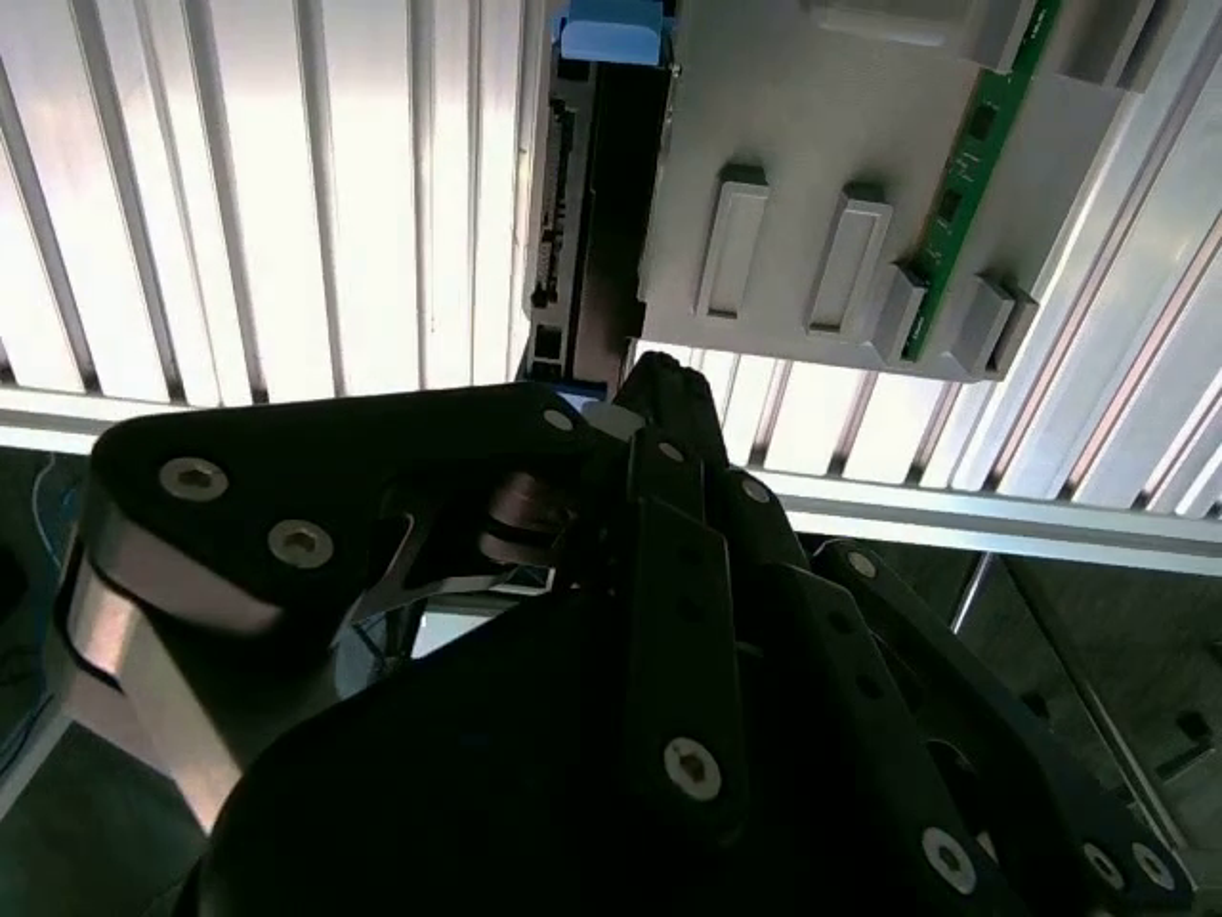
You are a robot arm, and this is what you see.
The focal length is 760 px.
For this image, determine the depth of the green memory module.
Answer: approximately 25.2 centimetres
